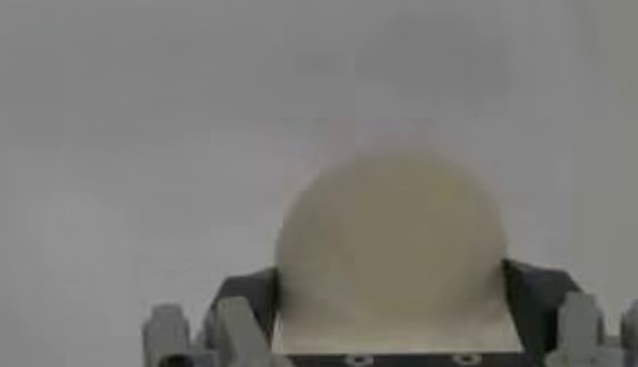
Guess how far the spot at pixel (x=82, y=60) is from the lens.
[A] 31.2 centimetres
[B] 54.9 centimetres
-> [A] 31.2 centimetres
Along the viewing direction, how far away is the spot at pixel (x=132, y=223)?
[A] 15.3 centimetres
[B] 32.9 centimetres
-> [B] 32.9 centimetres
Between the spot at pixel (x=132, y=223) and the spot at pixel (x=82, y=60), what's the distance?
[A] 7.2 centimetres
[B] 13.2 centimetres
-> [A] 7.2 centimetres
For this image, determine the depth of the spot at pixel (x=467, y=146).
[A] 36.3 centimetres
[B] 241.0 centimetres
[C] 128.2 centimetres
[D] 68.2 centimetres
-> [A] 36.3 centimetres
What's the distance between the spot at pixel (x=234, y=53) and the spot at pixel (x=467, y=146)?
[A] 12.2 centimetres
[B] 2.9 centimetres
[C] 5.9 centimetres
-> [A] 12.2 centimetres
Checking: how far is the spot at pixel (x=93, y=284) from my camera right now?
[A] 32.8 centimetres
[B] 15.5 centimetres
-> [A] 32.8 centimetres
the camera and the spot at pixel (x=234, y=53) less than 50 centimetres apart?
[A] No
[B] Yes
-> [B] Yes
